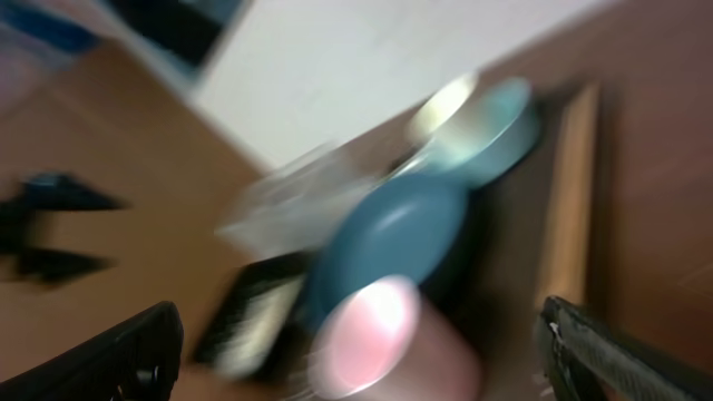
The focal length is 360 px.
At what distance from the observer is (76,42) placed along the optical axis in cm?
92.0

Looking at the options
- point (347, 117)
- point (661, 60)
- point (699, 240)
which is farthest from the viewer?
point (347, 117)

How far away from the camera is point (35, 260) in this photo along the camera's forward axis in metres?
0.419

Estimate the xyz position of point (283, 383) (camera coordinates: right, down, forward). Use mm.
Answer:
(-77, 205, 398)

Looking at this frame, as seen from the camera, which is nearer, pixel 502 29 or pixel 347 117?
pixel 502 29

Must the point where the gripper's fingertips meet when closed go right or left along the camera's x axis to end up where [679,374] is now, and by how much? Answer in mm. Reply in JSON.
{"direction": "right", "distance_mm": 53}

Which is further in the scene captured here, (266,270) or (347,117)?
(347,117)

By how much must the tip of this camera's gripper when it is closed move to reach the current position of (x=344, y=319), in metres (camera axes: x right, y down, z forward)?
(-0.006, 0.053, 0.168)

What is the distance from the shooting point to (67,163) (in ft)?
2.818

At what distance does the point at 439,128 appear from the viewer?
35.8 centimetres

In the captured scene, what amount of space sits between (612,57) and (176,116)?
1028 mm

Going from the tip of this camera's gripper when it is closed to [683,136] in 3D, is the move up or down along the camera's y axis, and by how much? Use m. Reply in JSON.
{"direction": "up", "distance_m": 0.080}

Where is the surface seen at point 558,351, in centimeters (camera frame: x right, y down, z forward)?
(4.9, 3.7, 8.6)

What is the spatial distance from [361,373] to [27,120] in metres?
1.012

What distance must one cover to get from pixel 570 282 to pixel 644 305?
0.040 m

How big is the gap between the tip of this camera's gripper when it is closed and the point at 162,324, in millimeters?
47

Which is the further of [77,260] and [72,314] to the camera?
[72,314]

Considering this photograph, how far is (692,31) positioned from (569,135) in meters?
0.137

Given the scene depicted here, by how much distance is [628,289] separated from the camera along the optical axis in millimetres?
218

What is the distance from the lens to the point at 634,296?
8.38 inches

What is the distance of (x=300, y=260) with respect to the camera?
587mm

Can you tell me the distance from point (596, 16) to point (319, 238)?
1.582 ft

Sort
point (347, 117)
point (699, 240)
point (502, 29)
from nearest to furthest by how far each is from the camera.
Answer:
point (699, 240), point (502, 29), point (347, 117)

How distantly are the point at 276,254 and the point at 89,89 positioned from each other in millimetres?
699

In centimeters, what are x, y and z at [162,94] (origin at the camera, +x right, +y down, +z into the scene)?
(-54.5, -29.9, 102.6)

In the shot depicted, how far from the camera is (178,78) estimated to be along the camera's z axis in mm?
1054

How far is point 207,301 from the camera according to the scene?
849mm
